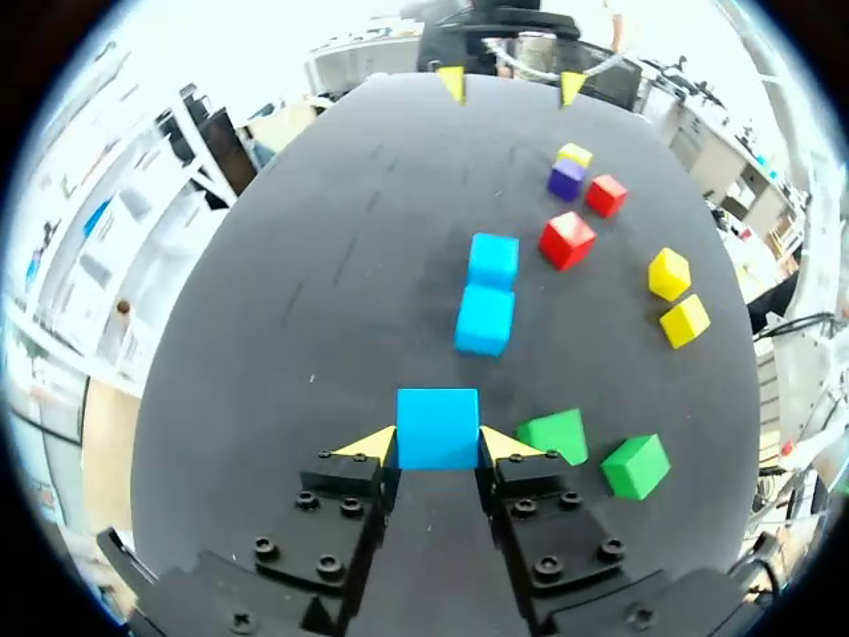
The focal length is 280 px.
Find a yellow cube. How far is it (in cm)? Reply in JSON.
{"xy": [677, 324], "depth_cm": 16.4}
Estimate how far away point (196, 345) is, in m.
0.193
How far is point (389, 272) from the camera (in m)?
0.212
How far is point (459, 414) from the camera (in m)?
0.100
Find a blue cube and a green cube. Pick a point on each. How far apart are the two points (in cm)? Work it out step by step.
Blue cube: pixel (438, 421), depth ≈ 9.8 cm
Green cube: pixel (634, 467), depth ≈ 11.6 cm
Gap across the image ≈ 12.3 cm
Depth gap = 11.6 - 9.8 = 1.8 cm
Distance = sqrt(gap across the image^2 + depth gap^2) = sqrt(12.3^2 + 1.8^2) = 12.4 cm
